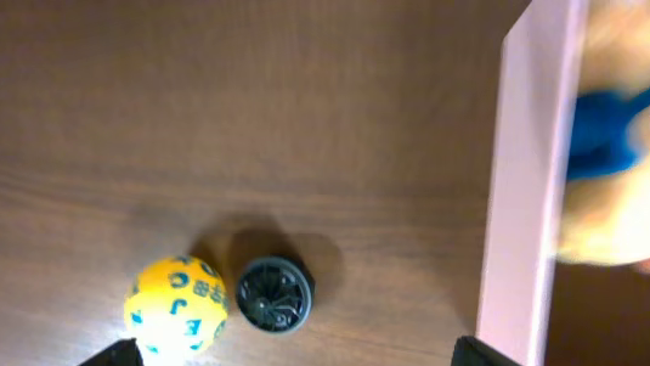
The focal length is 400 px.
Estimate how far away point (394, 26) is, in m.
0.235
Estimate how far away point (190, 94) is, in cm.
27.8
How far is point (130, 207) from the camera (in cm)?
30.5
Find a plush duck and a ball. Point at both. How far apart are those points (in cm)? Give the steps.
Plush duck: at (623, 218), depth ≈ 16.1 cm
Ball: at (175, 308), depth ≈ 23.5 cm
Gap in the image plane ≈ 21.5 cm
Depth gap = 23.5 - 16.1 = 7.4 cm
Total distance = sqrt(gap in the image plane^2 + depth gap^2) = sqrt(21.5^2 + 7.4^2) = 22.7 cm
